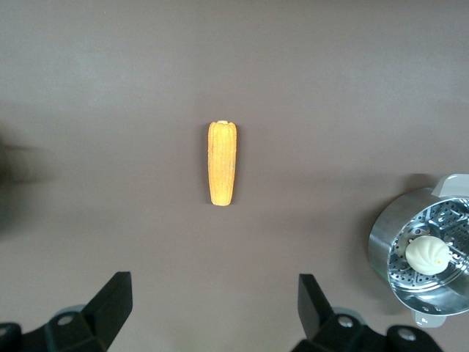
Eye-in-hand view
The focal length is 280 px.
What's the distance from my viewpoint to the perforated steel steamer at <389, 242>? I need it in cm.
I'd say 51.6 centimetres.
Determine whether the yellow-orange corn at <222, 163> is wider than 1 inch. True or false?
True.
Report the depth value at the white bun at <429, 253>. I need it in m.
Estimated at 0.551 metres.
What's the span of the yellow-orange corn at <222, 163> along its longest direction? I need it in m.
I'd put the yellow-orange corn at <222, 163> at 0.156 metres.
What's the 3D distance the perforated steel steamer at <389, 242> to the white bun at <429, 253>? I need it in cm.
Estimated: 10.9 centimetres.
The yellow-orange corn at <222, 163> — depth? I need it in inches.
That's 19.8 inches.
